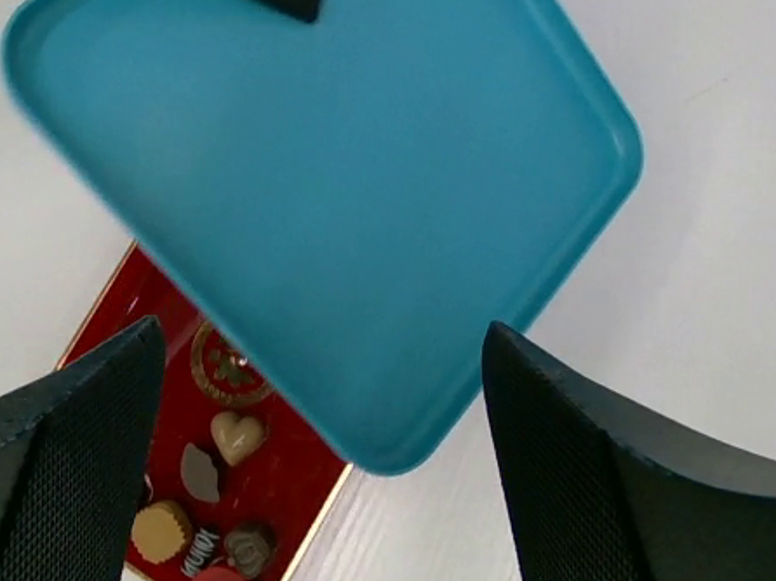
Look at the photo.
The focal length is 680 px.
How far forward along the gripper's axis does the lid @ [374, 181] sit relative to the gripper's fingertips in cm? A rough figure will do. Don't use digits. ten centimetres
Can you tell me the distance from the gripper's fingers to the red tray @ [286, 486] in cm? A rough figure will do. Don't use digits. twenty-four centimetres
How should I move, left or right, to get my gripper in line with the lid @ [374, 181]? right
